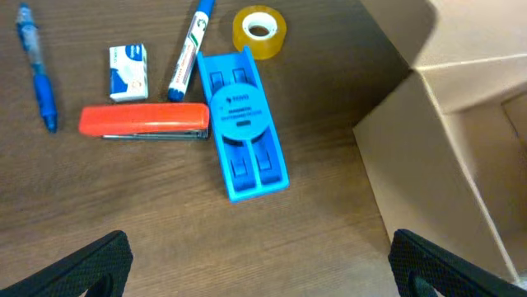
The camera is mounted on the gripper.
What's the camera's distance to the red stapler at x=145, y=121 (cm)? It's 21.1 cm away.
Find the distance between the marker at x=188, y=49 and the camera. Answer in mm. 258 mm or so.
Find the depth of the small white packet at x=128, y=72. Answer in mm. That's 242 mm.
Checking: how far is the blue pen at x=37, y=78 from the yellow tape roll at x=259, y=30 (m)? They're about 0.216 m apart.
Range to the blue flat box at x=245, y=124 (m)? Estimated at 0.231 m.
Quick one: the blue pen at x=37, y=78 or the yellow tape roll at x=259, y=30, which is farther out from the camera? Farther: the yellow tape roll
